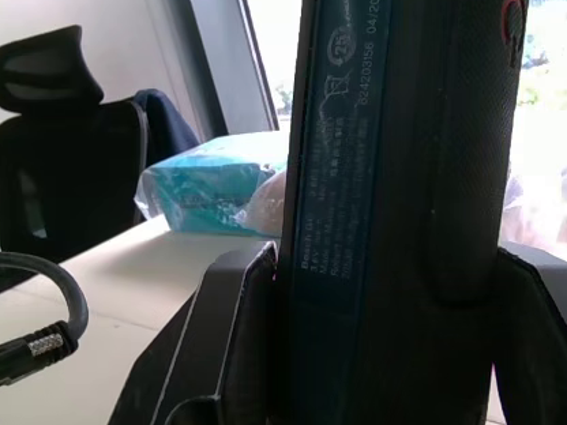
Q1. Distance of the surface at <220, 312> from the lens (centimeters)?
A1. approx. 7.1 cm

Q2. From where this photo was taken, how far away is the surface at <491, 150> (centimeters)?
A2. approx. 7.4 cm

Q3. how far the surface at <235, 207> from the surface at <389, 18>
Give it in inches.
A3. approx. 21.3 in

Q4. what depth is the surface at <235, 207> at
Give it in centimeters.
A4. approx. 60.6 cm

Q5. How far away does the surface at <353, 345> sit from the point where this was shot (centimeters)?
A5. approx. 7.6 cm

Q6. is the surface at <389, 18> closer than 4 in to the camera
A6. yes

